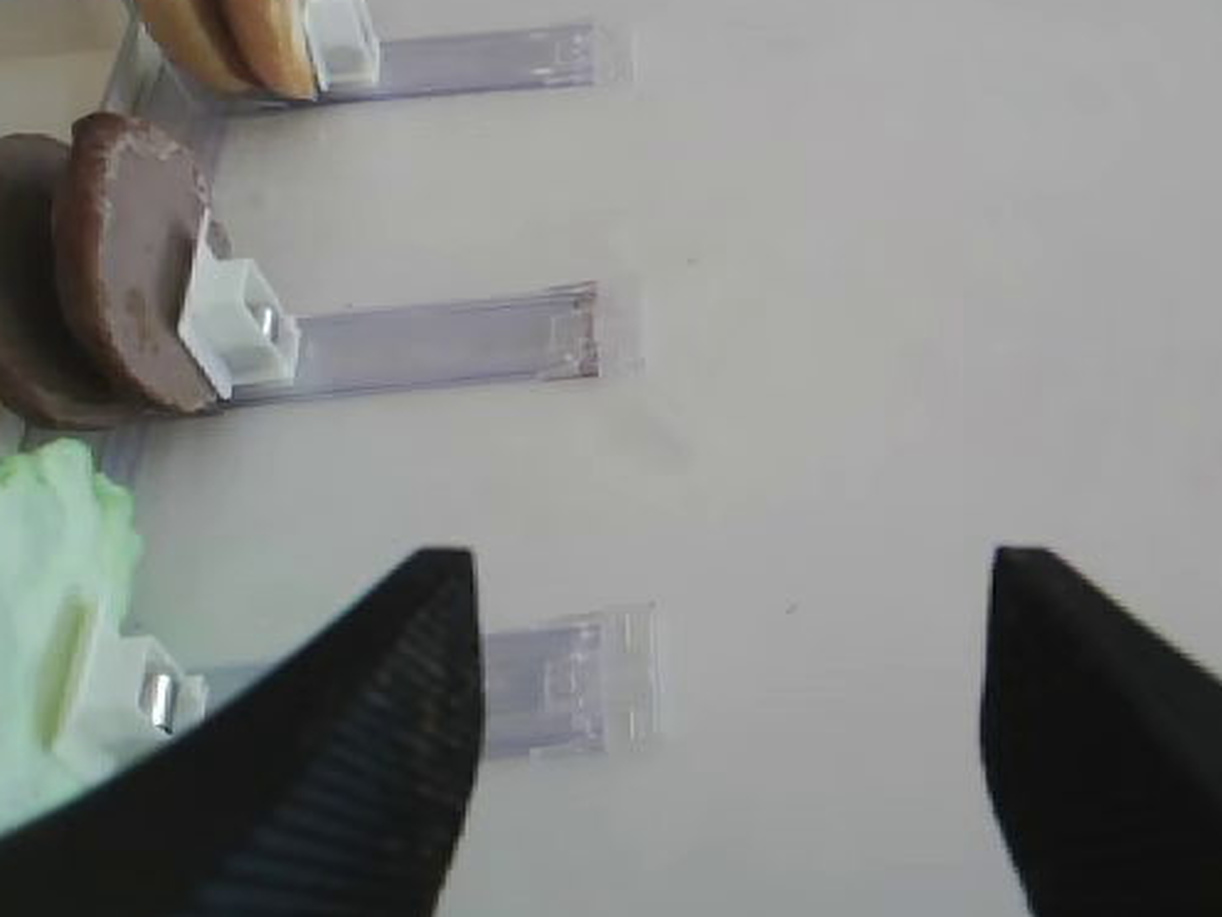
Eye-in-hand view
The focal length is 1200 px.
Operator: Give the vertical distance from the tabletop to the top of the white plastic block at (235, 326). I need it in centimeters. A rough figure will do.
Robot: 4 cm.
